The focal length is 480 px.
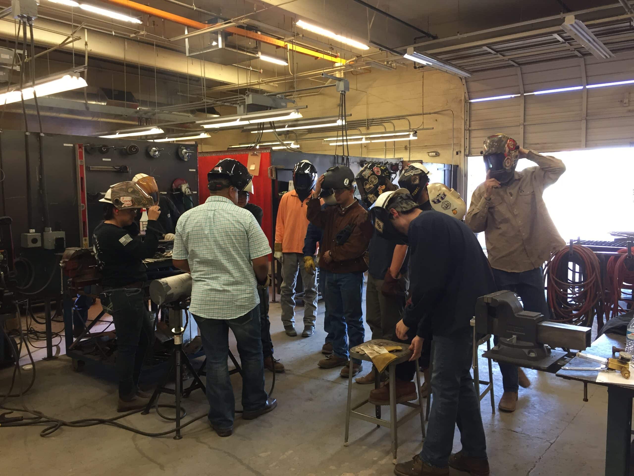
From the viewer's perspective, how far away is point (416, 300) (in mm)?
2348

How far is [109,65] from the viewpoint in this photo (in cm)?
1085

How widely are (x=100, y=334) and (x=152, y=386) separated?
842 millimetres

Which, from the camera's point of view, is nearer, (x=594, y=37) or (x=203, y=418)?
(x=203, y=418)

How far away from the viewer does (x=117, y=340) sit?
11.3 feet

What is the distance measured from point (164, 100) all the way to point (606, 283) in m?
10.6

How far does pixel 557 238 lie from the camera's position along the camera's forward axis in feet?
11.1

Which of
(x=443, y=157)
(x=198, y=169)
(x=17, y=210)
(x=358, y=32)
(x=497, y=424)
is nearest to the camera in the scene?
(x=497, y=424)

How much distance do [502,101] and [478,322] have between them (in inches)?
363

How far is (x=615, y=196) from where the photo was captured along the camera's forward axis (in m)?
9.26

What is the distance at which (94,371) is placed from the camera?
13.7 feet

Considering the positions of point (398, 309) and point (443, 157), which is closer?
point (398, 309)

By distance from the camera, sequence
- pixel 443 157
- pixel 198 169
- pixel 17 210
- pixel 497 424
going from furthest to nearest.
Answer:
pixel 443 157 → pixel 198 169 → pixel 17 210 → pixel 497 424

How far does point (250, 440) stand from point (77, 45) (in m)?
8.77

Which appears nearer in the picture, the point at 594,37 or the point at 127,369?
the point at 127,369

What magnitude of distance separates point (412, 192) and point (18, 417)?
320 cm

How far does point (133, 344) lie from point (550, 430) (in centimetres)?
290

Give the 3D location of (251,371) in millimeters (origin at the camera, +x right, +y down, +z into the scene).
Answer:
(-439, 893, 3188)

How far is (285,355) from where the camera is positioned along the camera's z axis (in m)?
4.59

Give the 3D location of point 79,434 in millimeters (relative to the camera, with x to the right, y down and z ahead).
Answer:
(-1570, 1297, 3145)

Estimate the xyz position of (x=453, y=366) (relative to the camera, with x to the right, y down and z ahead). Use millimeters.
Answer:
(671, 632, 2342)

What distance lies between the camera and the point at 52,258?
4828mm

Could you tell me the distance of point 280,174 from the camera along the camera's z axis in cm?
675
